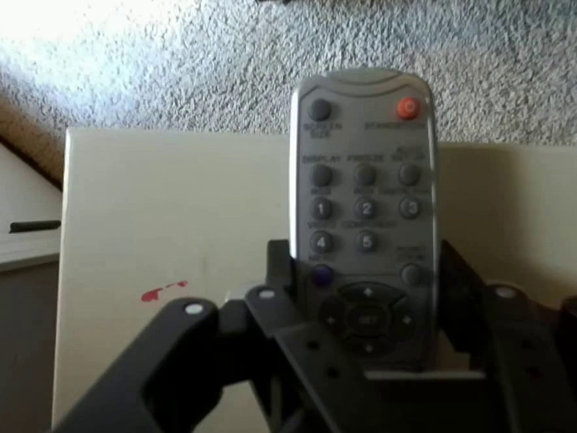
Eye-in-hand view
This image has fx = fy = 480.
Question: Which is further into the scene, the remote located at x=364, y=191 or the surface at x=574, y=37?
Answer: surface at x=574, y=37

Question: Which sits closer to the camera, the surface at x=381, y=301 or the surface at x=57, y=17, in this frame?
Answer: surface at x=381, y=301

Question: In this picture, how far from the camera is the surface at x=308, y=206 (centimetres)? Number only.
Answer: 14.8

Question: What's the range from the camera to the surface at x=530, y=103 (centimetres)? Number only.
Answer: 88.3

